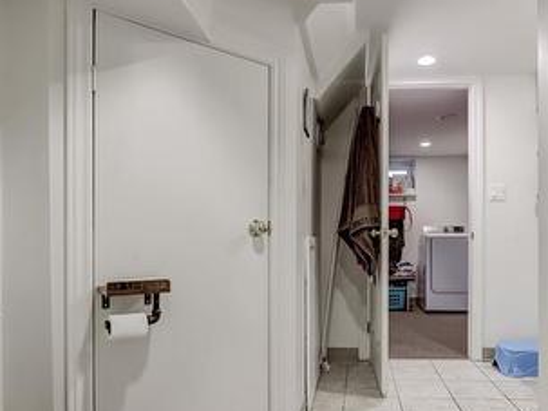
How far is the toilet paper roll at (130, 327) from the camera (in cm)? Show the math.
Opposite edges: (105, 328), (149, 324)
True size ≈ 14.1 cm
Size in pixels = sqrt((149 - 105)^2 + (328 - 324)^2) = 44 px
Focal length ≈ 410 px
Distance from the camera = focal length * true size / size in pixels = 410 * 14.1 / 44 = 131.4 cm
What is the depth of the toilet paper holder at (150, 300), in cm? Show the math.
Opposite edges: (98, 291), (170, 291)
True size ≈ 24.1 cm
Size in pixels = 170 - 98 = 72 px
Distance from the camera = focal length * true size / size in pixels = 410 * 24.1 / 72 = 137.2 cm
